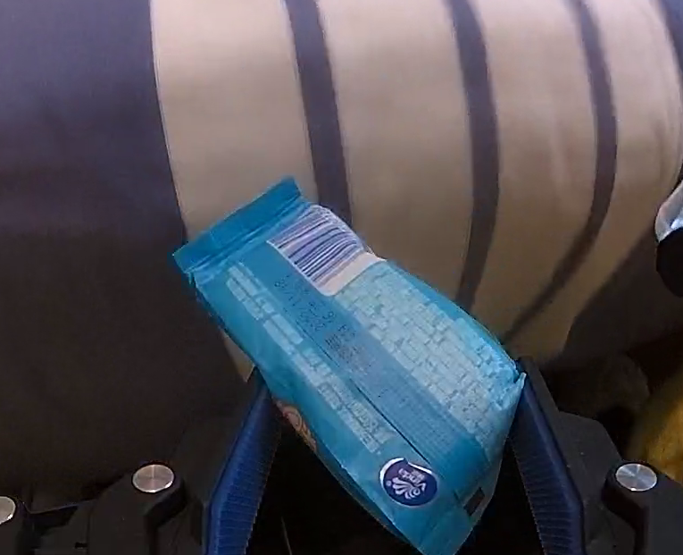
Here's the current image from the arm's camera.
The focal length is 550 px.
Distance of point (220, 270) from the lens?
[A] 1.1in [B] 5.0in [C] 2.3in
B
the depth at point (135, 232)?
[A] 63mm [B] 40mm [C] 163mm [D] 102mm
C
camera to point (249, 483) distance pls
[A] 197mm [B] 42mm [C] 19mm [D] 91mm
D
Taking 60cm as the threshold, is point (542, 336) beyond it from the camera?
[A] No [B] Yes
A
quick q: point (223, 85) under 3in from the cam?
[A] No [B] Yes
A
